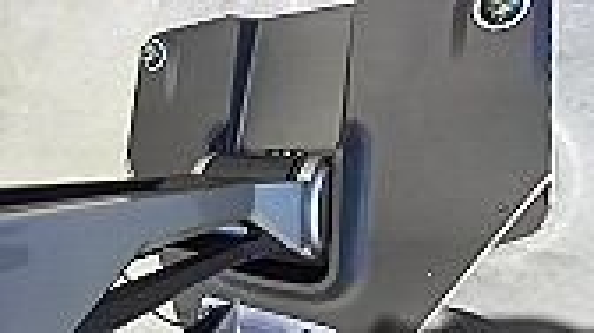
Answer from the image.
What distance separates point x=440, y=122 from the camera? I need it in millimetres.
Point x=440, y=122 is at a depth of 380 mm.
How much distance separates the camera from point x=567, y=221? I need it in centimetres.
The camera sees point x=567, y=221 at a depth of 55 cm.
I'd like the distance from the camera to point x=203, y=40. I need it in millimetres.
Point x=203, y=40 has a depth from the camera of 552 mm.
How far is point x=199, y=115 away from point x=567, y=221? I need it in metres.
Going straight from point x=199, y=115 to point x=567, y=221 covers 0.66 m.
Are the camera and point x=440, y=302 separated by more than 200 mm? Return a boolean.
True
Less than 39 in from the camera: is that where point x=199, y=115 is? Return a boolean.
True
